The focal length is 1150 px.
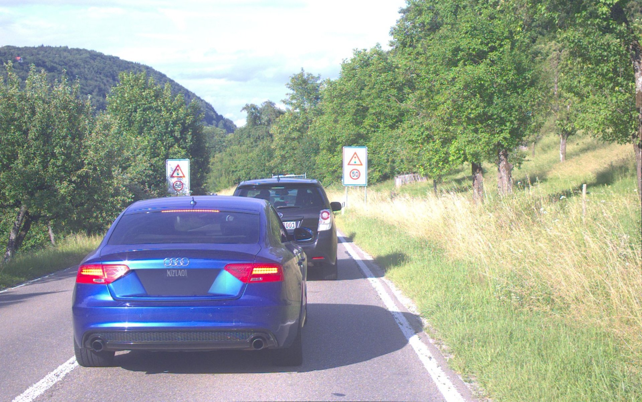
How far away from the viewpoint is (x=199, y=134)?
67.7 m

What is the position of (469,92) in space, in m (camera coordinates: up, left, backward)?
(2.84, -4.14, -31.35)

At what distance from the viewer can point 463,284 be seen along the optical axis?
50.8 feet

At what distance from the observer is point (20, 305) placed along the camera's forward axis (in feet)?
50.5

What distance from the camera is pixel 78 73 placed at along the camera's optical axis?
3692 cm

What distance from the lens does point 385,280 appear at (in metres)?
18.0

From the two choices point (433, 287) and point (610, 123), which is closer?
point (433, 287)

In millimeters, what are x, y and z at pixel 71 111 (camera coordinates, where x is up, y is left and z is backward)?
(2757, 8027, -37192)

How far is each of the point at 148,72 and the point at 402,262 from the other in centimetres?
5103

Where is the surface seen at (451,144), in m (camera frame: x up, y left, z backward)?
(1.68, -4.29, -37.06)

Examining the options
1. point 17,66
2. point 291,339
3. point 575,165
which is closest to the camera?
point 291,339

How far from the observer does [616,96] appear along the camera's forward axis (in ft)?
65.0

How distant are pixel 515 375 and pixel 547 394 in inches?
36.0

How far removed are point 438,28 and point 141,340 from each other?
3026cm

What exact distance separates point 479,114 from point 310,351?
23.2m

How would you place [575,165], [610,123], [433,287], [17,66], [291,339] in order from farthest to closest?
[575,165]
[17,66]
[610,123]
[433,287]
[291,339]

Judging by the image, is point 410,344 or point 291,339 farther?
point 410,344

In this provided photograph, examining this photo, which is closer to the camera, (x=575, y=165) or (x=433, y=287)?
(x=433, y=287)

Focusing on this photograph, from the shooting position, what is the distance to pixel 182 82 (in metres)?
68.4

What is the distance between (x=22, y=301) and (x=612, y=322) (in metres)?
8.94

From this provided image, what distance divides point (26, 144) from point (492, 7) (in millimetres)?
15208

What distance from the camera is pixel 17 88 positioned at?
120 ft

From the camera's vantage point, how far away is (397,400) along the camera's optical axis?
26.7 feet
